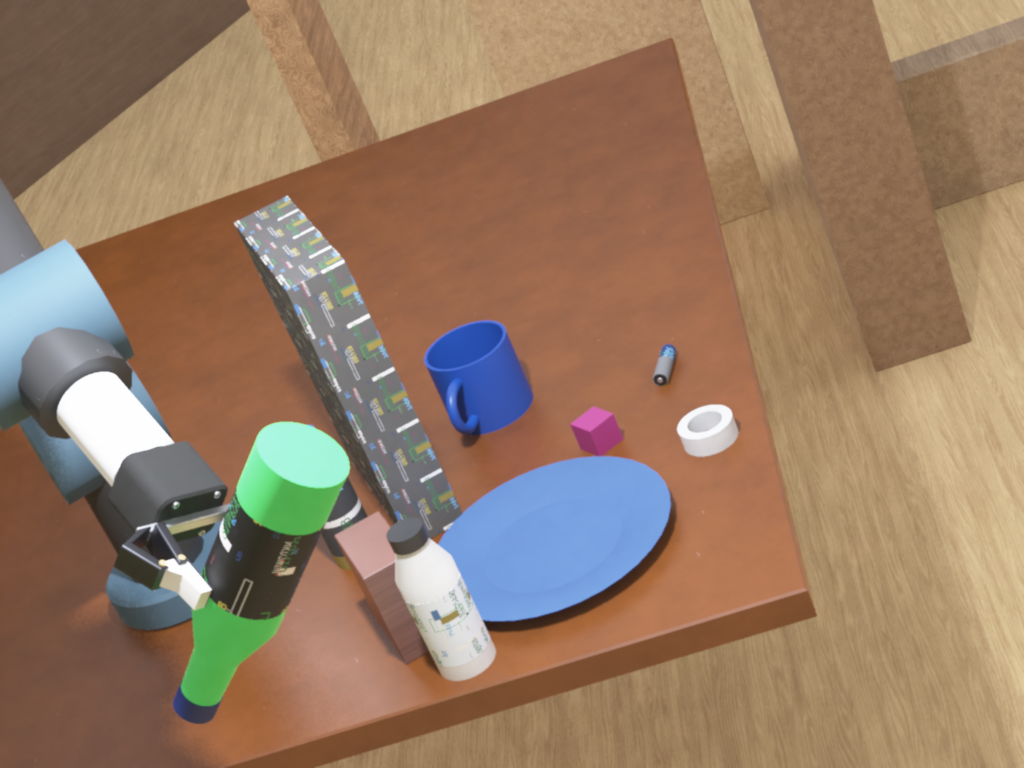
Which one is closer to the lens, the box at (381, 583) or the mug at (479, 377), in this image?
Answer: the box
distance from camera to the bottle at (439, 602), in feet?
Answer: around 5.0 ft
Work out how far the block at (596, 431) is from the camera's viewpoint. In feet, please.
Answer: around 5.7 ft
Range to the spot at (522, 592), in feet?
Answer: around 5.3 ft
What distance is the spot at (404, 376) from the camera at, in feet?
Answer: around 6.6 ft
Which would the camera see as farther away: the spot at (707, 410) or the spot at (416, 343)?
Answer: the spot at (416, 343)
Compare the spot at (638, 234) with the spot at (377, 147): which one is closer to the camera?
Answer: the spot at (638, 234)
